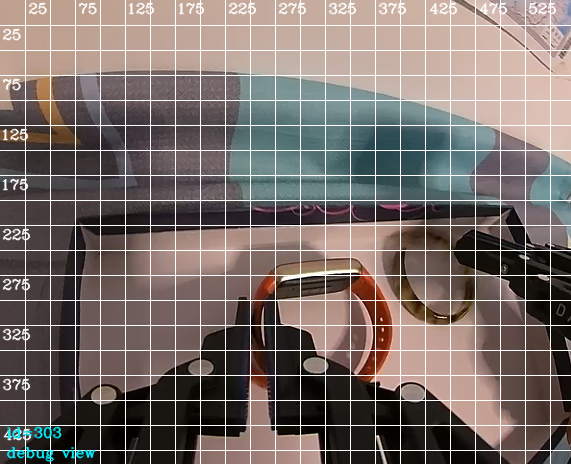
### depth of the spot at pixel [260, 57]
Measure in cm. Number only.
16.9

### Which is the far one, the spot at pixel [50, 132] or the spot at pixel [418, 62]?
spot at pixel [418, 62]

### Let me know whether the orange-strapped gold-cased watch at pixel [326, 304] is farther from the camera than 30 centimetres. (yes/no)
No

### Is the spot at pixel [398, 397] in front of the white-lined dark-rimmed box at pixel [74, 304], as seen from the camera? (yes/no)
Yes

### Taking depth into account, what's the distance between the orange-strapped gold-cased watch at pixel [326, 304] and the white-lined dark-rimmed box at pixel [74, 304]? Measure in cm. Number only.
11.6

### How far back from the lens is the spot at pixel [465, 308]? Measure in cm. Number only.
17.1

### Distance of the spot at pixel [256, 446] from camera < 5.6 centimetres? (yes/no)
No

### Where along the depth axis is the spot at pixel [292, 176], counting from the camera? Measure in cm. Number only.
22.2

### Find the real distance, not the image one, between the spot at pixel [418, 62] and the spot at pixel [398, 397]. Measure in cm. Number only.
21.7

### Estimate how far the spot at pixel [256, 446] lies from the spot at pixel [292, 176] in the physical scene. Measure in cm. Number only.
17.3

